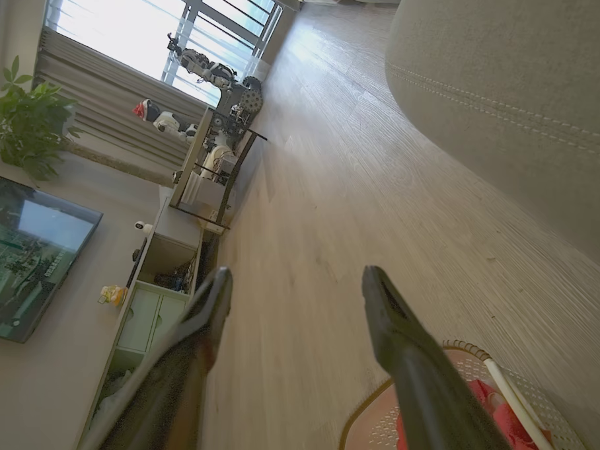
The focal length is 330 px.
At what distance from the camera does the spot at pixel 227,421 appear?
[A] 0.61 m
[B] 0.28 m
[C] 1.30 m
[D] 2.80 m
[C] 1.30 m
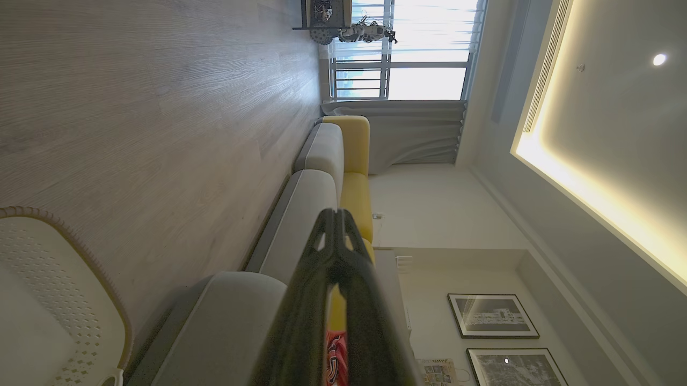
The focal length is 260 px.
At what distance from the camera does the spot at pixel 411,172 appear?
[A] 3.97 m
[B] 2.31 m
[A] 3.97 m
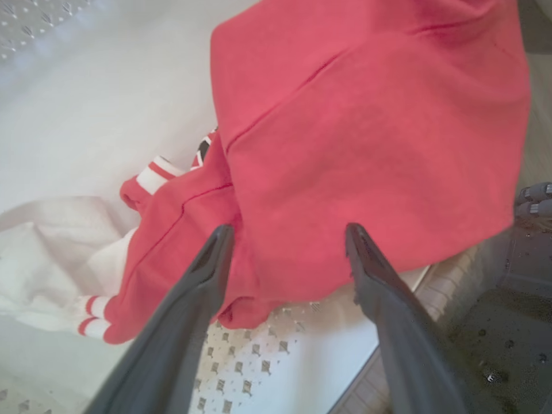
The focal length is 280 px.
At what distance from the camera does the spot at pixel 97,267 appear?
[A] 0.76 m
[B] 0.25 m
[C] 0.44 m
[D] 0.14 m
[D] 0.14 m
